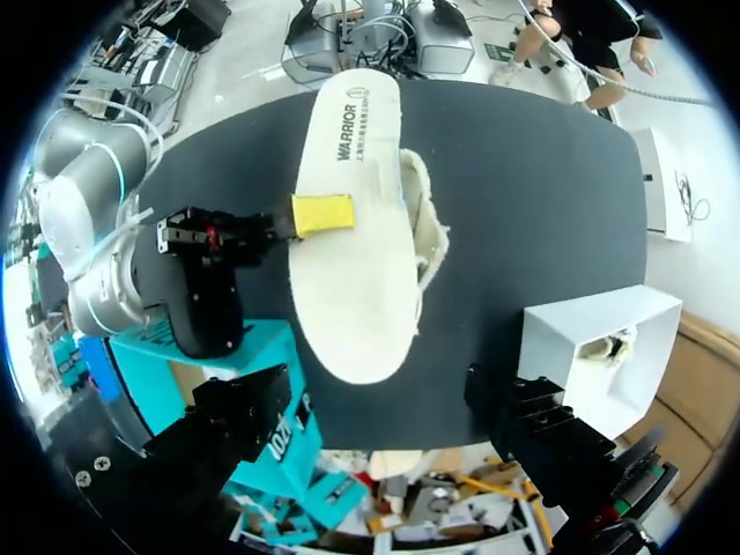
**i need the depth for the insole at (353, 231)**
roughly 0.153 meters

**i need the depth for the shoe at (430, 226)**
roughly 0.247 meters

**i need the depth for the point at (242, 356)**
roughly 0.252 meters

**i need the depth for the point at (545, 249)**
roughly 0.320 meters

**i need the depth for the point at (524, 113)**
roughly 0.273 meters

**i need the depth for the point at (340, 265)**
roughly 0.154 meters

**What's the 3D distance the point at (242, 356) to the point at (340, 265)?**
roughly 0.195 meters

